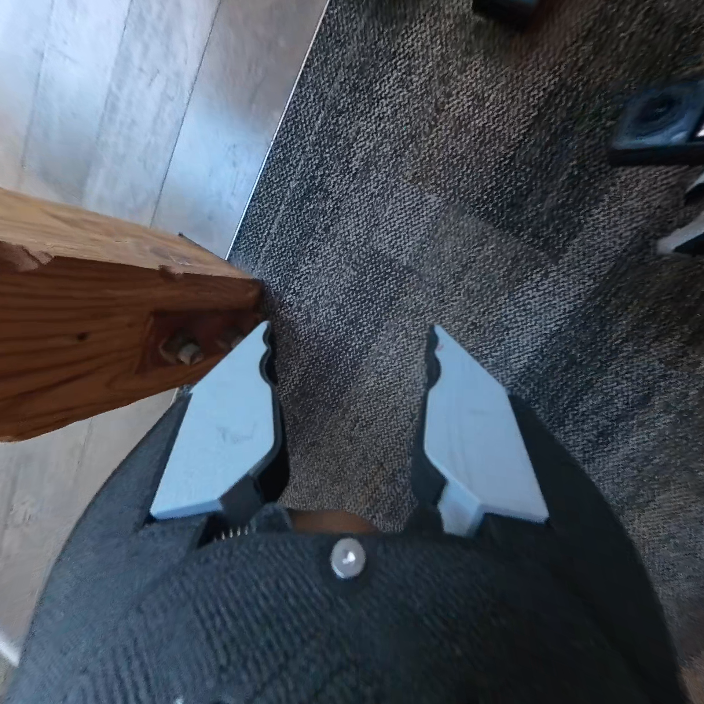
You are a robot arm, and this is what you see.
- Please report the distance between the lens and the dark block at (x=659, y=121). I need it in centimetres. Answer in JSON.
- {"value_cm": 21}
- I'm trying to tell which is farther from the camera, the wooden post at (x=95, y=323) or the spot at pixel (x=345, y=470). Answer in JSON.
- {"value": "spot at pixel (x=345, y=470)"}
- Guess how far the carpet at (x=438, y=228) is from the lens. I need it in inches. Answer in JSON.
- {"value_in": 16}
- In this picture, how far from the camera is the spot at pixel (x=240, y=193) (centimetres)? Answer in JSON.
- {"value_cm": 50}
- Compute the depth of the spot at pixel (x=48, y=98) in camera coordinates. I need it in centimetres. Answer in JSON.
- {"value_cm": 56}
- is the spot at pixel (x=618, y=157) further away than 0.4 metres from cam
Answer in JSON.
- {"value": false}
